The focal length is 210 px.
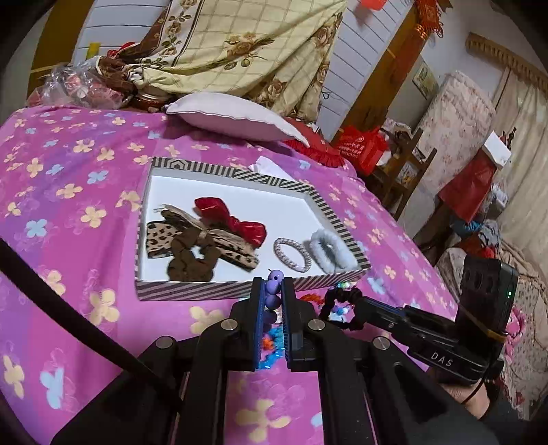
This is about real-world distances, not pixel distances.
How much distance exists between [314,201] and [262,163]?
0.167 metres

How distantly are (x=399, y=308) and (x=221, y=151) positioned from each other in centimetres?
48.5

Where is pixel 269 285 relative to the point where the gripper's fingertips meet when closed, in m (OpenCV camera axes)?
(-0.003, -0.003, -0.012)

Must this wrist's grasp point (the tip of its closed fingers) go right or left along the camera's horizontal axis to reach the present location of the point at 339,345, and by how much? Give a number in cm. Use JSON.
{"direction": "right", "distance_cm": 2.4}

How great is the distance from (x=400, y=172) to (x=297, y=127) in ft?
2.728

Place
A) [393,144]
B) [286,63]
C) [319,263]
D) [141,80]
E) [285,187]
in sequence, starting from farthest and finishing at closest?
1. [393,144]
2. [286,63]
3. [141,80]
4. [285,187]
5. [319,263]

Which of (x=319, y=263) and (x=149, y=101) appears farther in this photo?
(x=149, y=101)

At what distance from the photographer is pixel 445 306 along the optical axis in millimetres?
429

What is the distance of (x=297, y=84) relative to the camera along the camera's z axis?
2.870 feet

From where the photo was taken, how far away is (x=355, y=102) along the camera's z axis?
1191mm

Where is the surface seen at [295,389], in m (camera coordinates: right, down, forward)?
(0.021, 0.155, 0.161)

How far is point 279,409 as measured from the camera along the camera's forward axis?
13.9 centimetres

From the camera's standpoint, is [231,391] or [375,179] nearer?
[231,391]

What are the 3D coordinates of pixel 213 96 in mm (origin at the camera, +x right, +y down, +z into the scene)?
(-159, -354, 459)

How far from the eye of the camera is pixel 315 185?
0.587 meters

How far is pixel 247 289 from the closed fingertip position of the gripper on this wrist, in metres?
0.082

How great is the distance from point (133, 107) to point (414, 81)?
6.614 ft

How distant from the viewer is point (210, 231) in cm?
23.9

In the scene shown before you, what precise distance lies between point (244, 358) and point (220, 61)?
1013 millimetres

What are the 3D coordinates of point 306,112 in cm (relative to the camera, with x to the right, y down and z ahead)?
(17.4, -63.6, 100.9)

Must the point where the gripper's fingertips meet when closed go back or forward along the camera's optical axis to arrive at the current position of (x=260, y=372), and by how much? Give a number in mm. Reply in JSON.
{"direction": "forward", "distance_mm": 33}

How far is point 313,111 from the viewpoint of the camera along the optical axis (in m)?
1.027

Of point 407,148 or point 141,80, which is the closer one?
point 141,80

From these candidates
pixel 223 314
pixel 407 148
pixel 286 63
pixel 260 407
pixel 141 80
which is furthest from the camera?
pixel 407 148

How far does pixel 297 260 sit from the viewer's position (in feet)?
0.998

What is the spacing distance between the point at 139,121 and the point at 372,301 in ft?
2.054

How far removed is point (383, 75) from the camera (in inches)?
41.85
